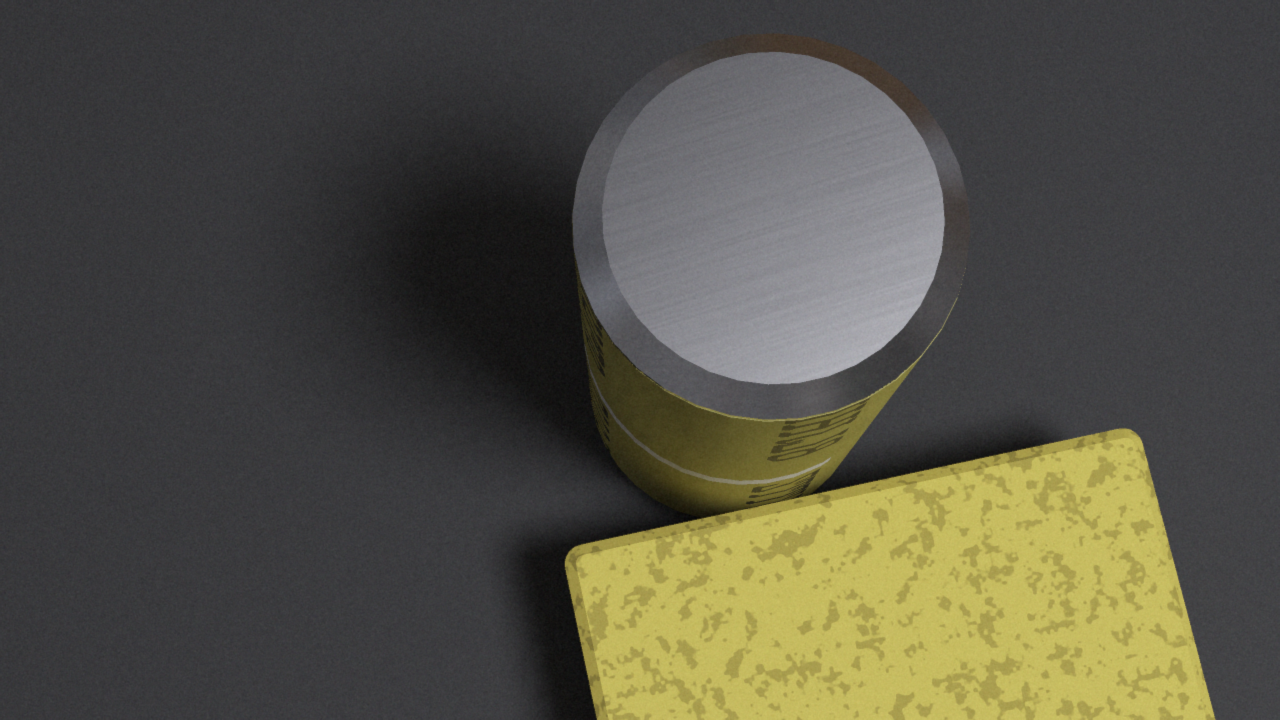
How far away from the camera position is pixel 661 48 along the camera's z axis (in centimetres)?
41.3

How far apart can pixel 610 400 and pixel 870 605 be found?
6.7 centimetres

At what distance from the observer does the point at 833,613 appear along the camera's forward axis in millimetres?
357

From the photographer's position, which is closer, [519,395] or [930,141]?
[930,141]

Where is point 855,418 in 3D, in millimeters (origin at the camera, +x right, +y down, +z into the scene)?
(30, 8, 288)

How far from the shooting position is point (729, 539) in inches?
14.13

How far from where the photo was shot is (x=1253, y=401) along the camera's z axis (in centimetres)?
40.0

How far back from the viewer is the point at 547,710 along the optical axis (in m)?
0.389

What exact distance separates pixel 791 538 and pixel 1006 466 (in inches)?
1.59

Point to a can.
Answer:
[760, 265]

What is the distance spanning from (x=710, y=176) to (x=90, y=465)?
17.8cm

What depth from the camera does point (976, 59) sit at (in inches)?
16.24

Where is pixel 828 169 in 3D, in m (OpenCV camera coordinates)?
(0.025, -0.025, 0.269)

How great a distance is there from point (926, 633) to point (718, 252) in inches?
4.53

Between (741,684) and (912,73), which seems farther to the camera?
(912,73)

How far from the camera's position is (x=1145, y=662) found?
35.5 cm

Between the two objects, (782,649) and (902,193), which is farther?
(782,649)

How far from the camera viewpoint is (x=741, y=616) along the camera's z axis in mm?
356
